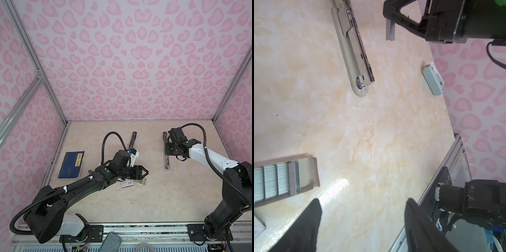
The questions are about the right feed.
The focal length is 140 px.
How far to go forward till I'm level with the staples at 270,181?
A: 3.0 centimeters
B: 6.1 centimeters
=> B: 6.1 centimeters
left or right to line up w/ the staples at 270,181?
A: right
B: left
=> B: left
